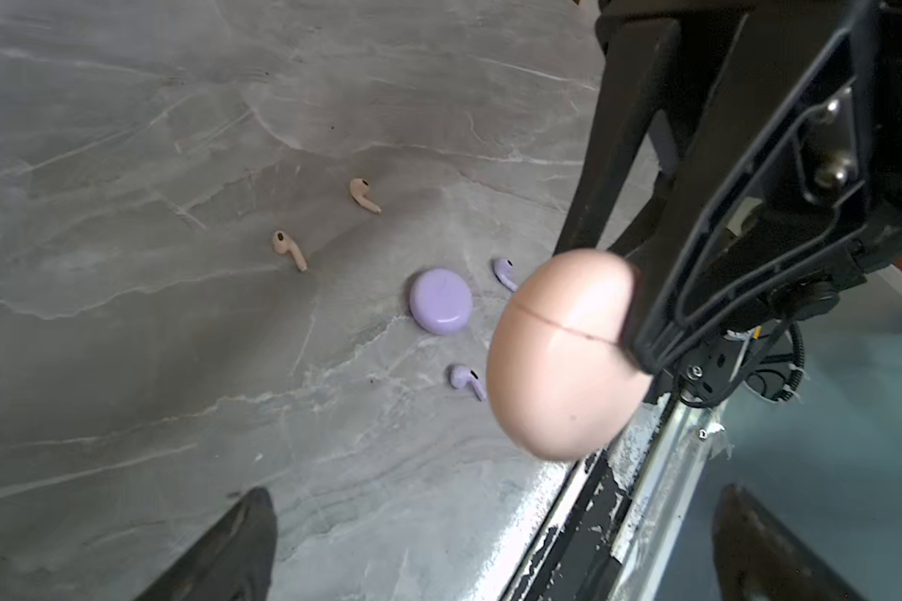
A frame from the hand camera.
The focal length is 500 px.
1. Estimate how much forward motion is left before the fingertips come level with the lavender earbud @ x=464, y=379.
22.1 centimeters.
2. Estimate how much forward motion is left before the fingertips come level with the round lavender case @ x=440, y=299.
25.3 centimeters.
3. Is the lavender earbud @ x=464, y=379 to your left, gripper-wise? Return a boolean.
True
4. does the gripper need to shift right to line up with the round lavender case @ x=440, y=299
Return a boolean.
False
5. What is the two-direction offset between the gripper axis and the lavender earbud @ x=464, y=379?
Left: 2.1 centimeters / down: 16.5 centimeters.
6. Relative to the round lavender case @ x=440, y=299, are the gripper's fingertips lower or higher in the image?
Lower.
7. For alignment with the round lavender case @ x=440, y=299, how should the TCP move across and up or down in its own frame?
Left: 4.0 centimeters / down: 12.0 centimeters.
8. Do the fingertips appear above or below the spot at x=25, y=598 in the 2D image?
Above.
